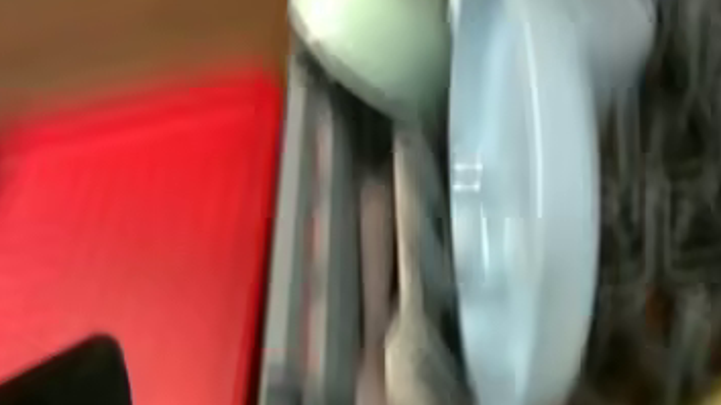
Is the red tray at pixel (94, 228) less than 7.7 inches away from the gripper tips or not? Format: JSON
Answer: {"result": false}
